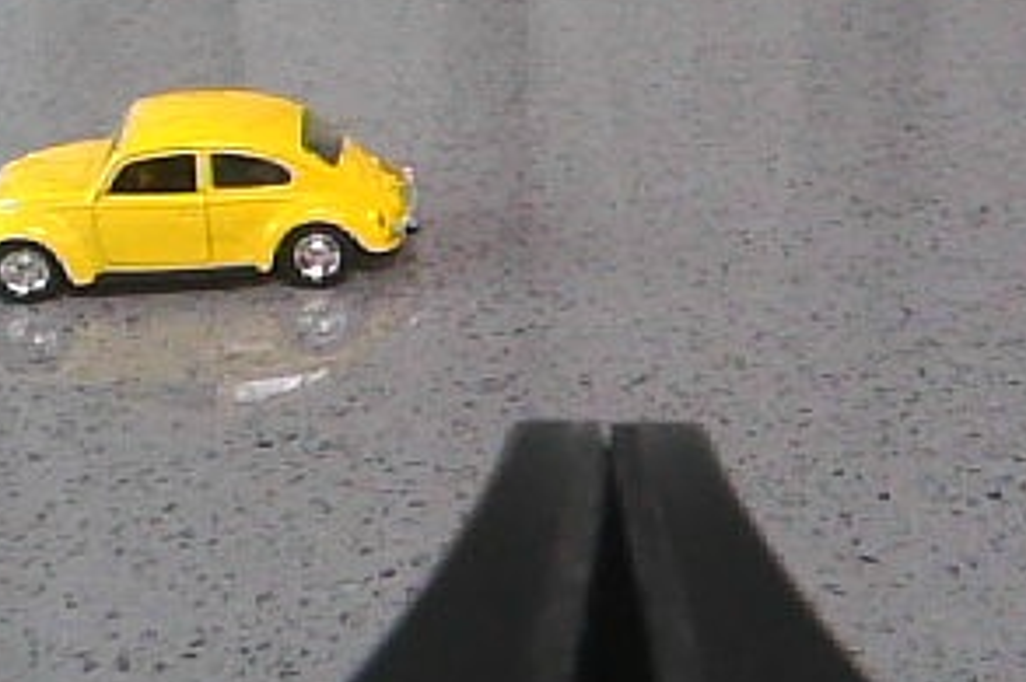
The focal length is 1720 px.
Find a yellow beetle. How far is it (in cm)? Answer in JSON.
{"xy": [215, 180], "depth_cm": 41.4}
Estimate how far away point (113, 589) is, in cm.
31.2
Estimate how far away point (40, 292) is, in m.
0.416
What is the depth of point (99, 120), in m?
0.524
